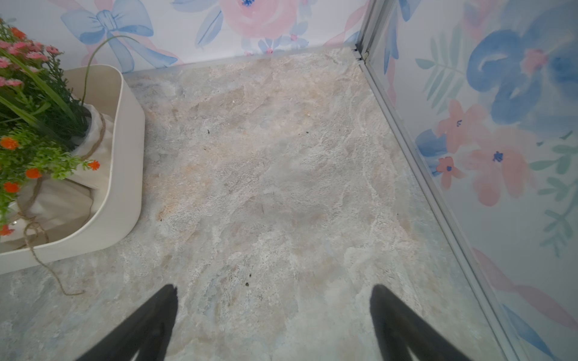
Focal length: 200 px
Counting only the direction the gripper points, the box @ 125,156 is ahead of the jaw tips by 20 cm.
The left/right gap between the gripper fingers and the box @ 125,156 measures 21 cm to the left.
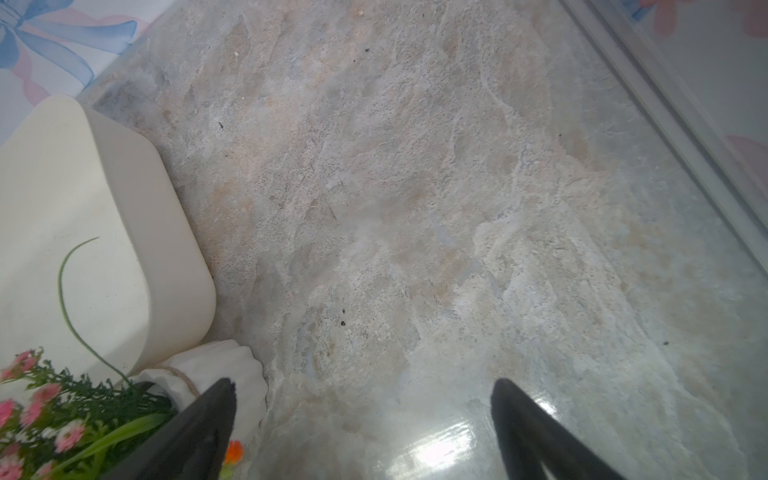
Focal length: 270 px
Counting only the direction the gripper points, the pink-flowered pot @ 232,361 is ahead of the jaw tips by 11 cm.
The left/right gap between the gripper fingers and the pink-flowered pot @ 232,361 measures 13 cm to the left.
